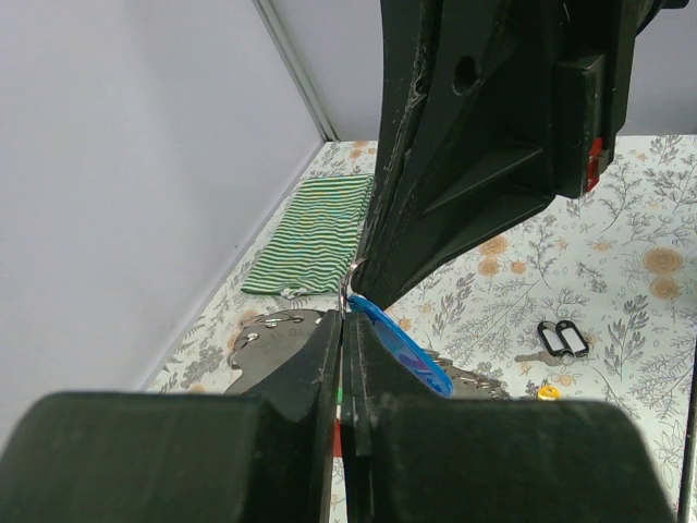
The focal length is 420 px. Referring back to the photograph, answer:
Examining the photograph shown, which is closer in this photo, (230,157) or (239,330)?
(239,330)

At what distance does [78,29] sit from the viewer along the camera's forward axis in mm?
577

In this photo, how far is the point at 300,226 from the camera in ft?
2.62

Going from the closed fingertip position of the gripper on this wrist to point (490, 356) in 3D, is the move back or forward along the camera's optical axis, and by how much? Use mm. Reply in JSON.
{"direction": "forward", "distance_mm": 361}

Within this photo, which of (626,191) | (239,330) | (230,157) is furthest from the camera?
(230,157)

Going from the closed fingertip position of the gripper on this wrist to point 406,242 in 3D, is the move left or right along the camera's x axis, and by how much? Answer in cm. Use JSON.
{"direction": "right", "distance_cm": 2.2}

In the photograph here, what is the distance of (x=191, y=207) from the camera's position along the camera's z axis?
76.3 centimetres

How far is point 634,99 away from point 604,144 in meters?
0.66

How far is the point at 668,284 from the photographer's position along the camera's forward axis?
482 mm

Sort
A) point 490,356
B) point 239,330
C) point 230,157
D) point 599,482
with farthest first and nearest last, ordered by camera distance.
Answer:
point 230,157 > point 239,330 > point 490,356 > point 599,482

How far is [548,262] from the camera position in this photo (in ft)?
1.84

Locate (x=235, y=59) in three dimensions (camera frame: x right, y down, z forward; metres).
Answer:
(-0.217, -0.390, 0.788)

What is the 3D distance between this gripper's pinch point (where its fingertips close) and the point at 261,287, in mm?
601

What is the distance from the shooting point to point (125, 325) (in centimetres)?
69.4

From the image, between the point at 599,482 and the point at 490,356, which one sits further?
the point at 490,356

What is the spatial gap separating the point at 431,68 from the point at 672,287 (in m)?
0.50

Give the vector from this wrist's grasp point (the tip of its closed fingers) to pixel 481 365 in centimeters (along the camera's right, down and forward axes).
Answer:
(16.1, 10.0, 35.8)

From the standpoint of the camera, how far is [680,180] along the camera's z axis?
56.2 cm

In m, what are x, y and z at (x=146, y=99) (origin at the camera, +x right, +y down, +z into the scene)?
(-0.325, -0.266, 0.666)

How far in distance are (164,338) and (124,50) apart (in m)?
0.47

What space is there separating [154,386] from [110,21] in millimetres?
563

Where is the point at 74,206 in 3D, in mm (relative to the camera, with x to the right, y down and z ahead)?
(-400, -88, 606)

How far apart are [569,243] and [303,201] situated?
490 mm

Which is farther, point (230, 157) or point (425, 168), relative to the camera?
point (230, 157)

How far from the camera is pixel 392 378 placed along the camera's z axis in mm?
85

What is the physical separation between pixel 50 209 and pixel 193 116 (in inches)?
11.01

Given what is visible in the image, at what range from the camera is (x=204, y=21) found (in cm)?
72.5
